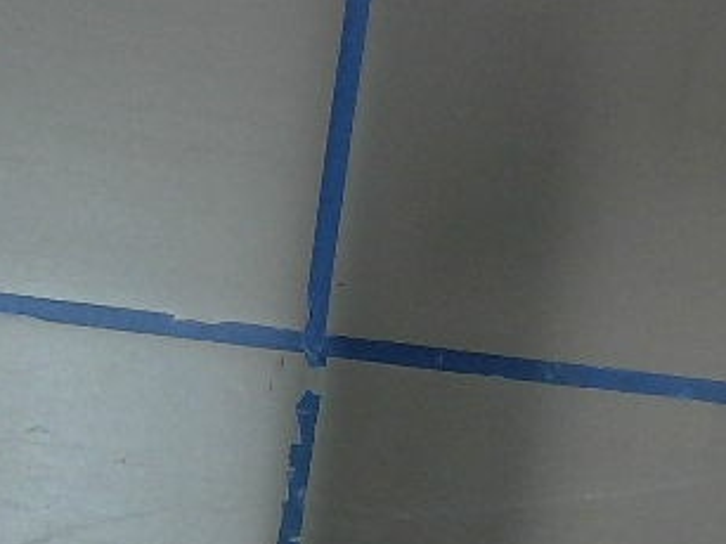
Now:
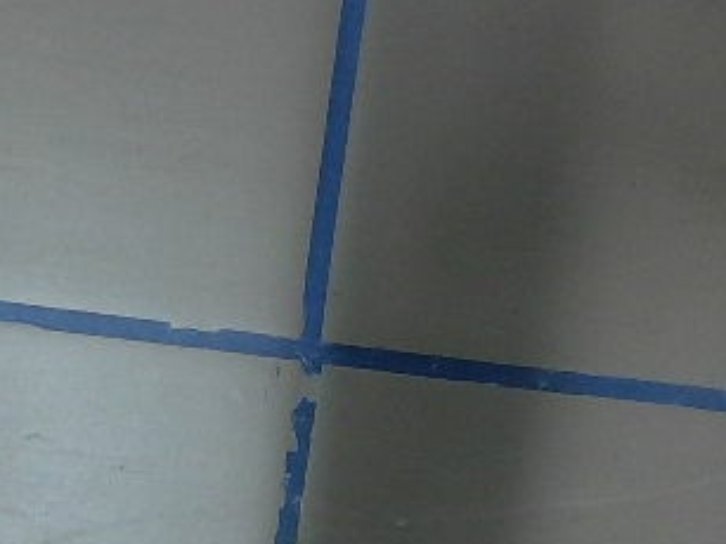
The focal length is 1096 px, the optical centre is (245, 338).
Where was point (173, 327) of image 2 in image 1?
[177, 319]
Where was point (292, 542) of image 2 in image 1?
[295, 536]
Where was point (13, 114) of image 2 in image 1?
[14, 104]
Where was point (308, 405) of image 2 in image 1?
[312, 398]
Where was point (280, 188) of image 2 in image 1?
[284, 178]
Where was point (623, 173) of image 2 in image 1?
[631, 164]
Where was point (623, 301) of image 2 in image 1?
[630, 293]
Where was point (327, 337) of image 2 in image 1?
[331, 329]
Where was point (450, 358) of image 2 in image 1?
[456, 351]
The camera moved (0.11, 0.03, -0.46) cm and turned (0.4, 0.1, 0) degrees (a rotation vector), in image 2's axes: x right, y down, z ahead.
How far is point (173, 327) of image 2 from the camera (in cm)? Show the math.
Same point in image 1: (177, 319)
Lens distortion: small
Corrected for the turn = (177, 319) rotated by (-0.4, -0.1, 0) degrees = (175, 327)
Shift in x = 175 − 173 = 2 px, too small to triangulate
Estimated depth ≈ 48.9 cm
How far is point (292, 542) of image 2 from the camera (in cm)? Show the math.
Same point in image 1: (295, 536)
Lens distortion: small
Corrected for the turn = (295, 536) rotated by (-0.4, -0.1, 0) degrees = (293, 544)
Shift in y = 544 − 542 = 2 px, too small to triangulate
Estimated depth ≈ 50.6 cm
